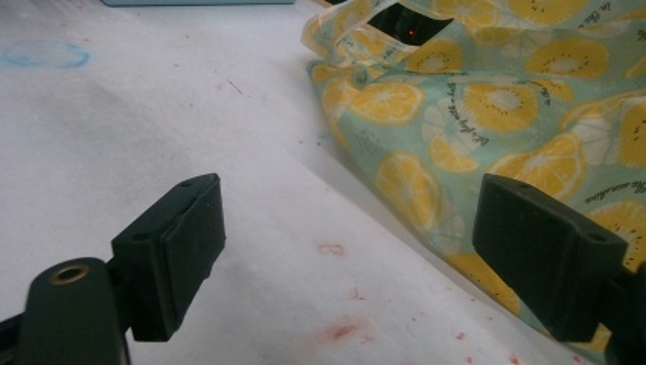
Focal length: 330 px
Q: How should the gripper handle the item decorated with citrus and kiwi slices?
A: Grip a fold or edge gently
Q: Order the fruit-print bag @ <494, 128> and point <233, 298> by distance to the camera: which is closest? Reply in plain English.
A: Going with point <233, 298>.
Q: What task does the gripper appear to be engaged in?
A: Possibly reaching towards a patterned bag
Q: depth of point <284, 128>
Reply in plain English.
A: It's about 24.8 centimetres away.
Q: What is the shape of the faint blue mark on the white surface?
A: Oval
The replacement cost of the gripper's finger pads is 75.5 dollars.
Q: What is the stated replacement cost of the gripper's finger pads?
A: 75.5 dollars
Q: What depth does the camera see point <390, 338> at? Reply in plain English.
A: Maybe 14.9 centimetres.
